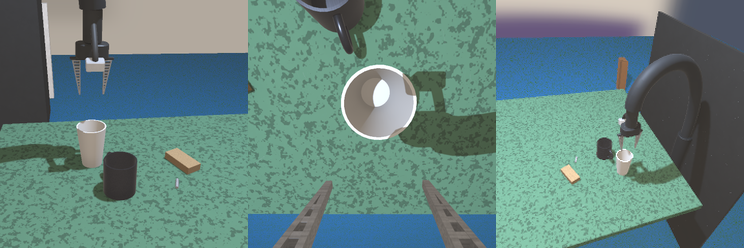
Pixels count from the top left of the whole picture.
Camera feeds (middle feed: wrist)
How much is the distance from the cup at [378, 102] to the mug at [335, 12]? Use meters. 0.135 m
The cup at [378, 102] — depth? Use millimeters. 259 mm
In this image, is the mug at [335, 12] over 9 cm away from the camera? Yep
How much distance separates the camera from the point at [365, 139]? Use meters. 0.284 m
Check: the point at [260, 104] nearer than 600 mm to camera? Yep
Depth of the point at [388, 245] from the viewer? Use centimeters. 148.3 cm
